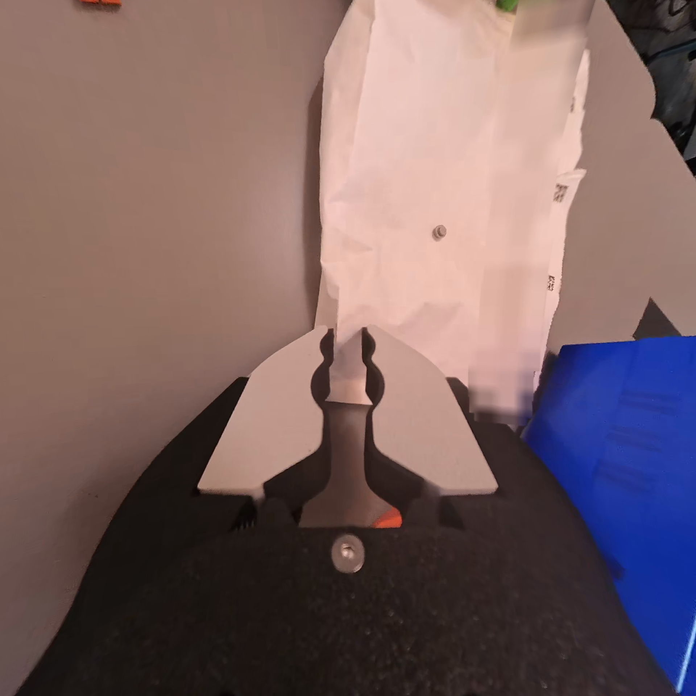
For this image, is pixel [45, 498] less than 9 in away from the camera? yep
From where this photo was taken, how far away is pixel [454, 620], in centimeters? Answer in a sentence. Seen from the camera, pixel [454, 620] lies at a depth of 4.2 cm.
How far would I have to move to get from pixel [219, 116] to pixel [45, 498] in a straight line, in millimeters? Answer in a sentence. The distance of pixel [219, 116] from pixel [45, 498] is about 190 mm.
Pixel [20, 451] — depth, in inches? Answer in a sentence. From where the picture was taken, pixel [20, 451] is about 4.7 in away.
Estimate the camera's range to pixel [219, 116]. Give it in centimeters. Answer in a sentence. The estimated depth of pixel [219, 116] from the camera is 14.4 cm.
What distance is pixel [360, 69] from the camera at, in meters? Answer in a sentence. The distance from the camera to pixel [360, 69] is 0.132 m.
